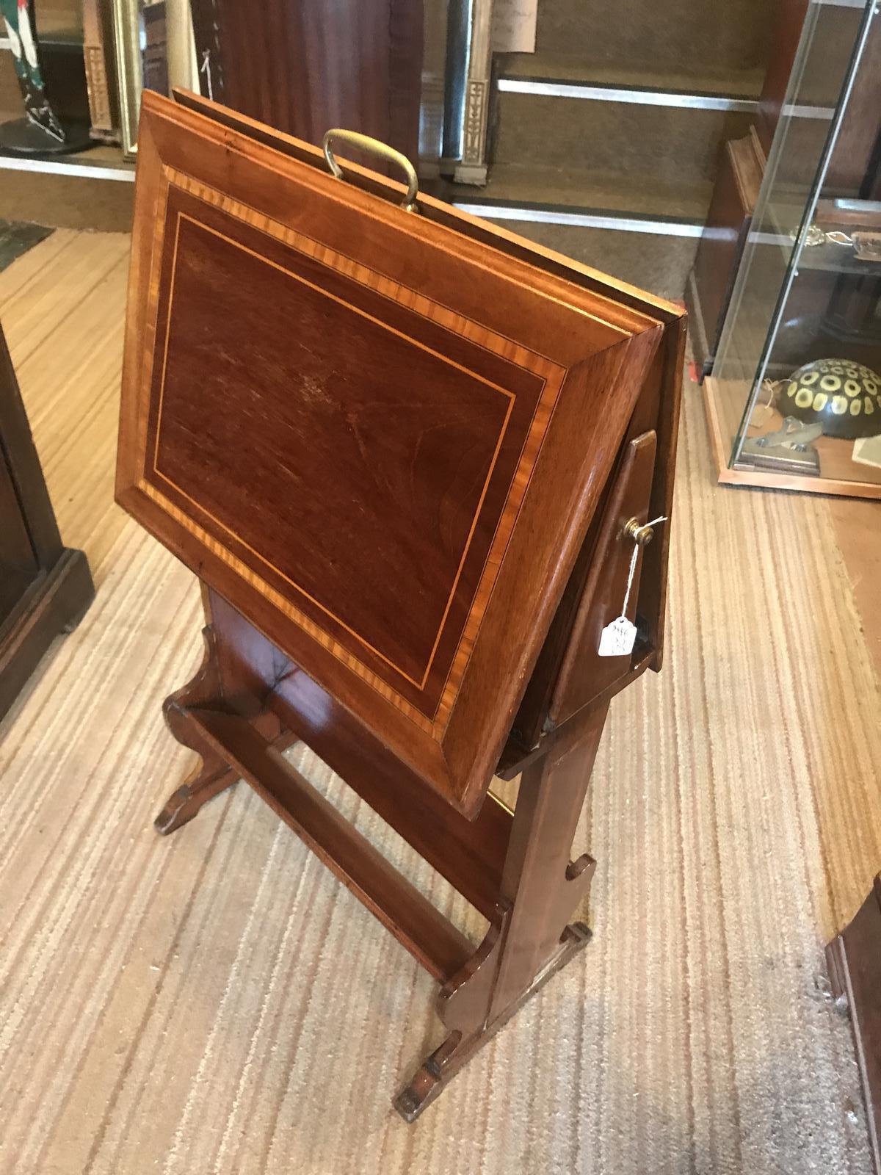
size winner the mahogany portfolio stand at column 399, row 523 or the string on price tag:
mahogany portfolio stand
the carved foot at column 476, row 1040/the string on price tag farther from lens:
carved foot
estimated depth of the mahogany portfolio stand at column 399, row 523 (inches):
37.9
